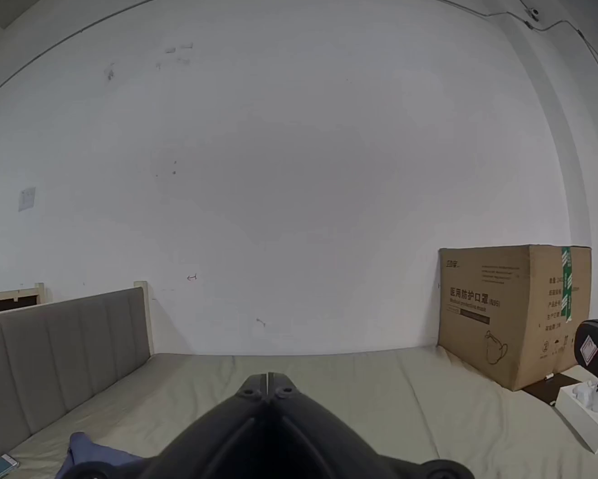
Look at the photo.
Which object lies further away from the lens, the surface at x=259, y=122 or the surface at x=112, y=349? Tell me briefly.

The surface at x=259, y=122 is further.

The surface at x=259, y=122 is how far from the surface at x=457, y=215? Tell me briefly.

The distance is about 1.15 m.

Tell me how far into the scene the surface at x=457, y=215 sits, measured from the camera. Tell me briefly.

1.26 m, roughly.

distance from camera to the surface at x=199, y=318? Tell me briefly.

Close to 1.16 m.

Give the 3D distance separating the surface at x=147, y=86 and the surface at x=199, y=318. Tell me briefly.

About 1.45 m apart.

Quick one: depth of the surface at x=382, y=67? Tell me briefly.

I'd estimate 1.32 m.

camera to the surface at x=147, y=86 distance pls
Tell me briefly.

1.26 m.

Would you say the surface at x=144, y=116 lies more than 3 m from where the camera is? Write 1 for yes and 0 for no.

0

